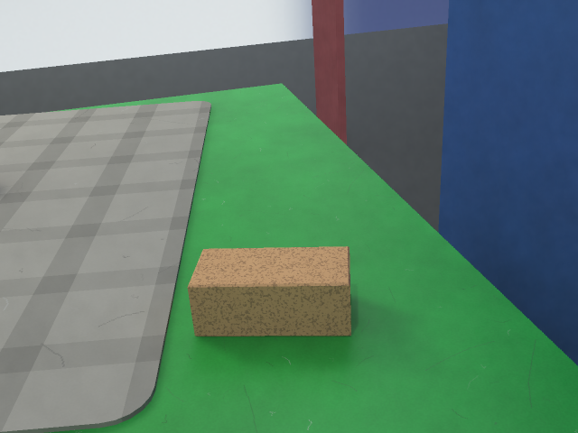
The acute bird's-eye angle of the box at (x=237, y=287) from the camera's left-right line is 4°.
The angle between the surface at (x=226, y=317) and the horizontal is 90°.
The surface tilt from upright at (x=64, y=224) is 90°.
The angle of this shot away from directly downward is 64°.
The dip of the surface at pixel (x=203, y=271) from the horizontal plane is 0°.
